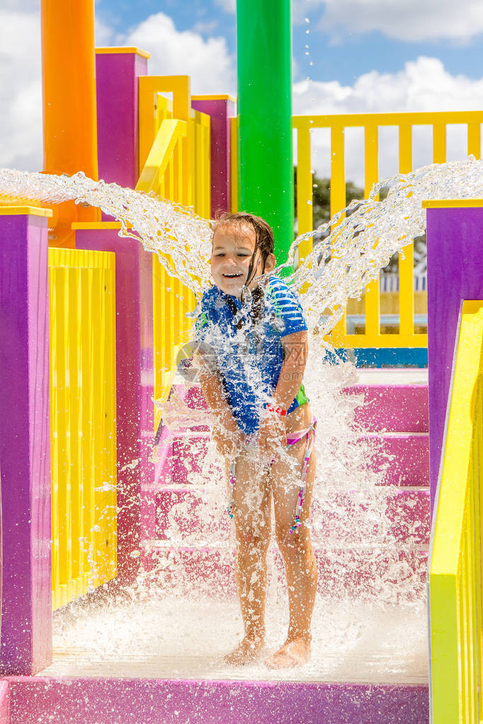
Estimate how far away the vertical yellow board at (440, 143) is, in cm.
1085.9
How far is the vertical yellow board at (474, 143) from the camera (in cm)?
1082.8
